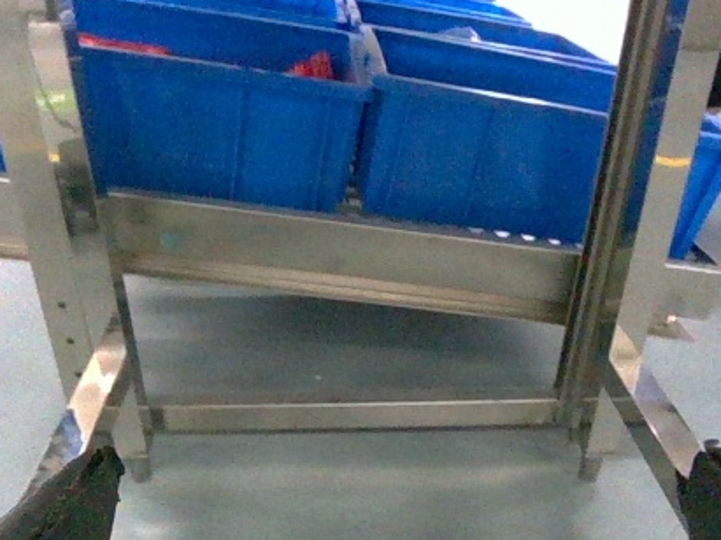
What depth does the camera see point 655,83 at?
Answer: 68.4 cm
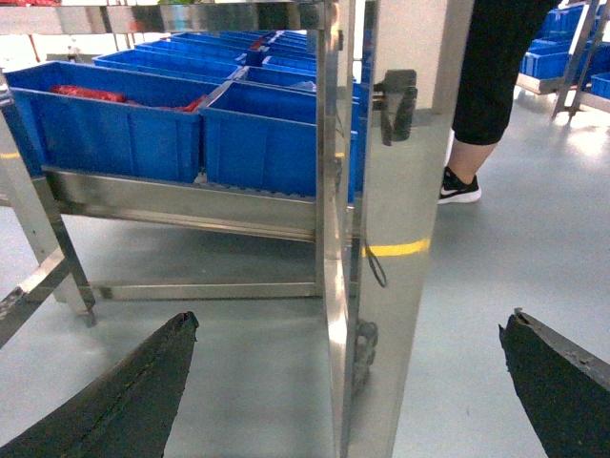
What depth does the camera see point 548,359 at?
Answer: 8.1 cm
